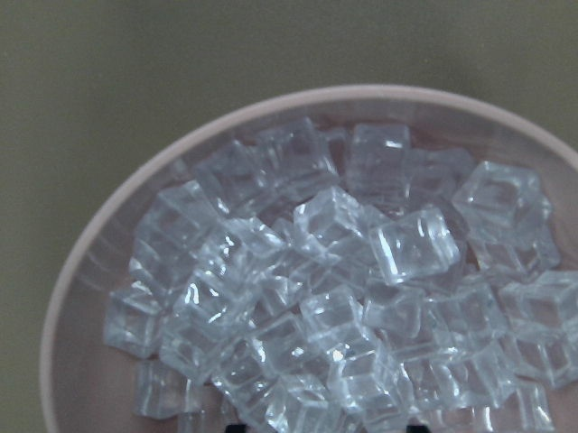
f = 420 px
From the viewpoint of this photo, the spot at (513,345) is 165 mm away.
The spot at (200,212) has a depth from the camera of 145 mm.
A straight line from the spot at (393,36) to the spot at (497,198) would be 98 mm long.
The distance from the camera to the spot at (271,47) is 199 mm.
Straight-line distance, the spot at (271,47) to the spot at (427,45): 75 mm.
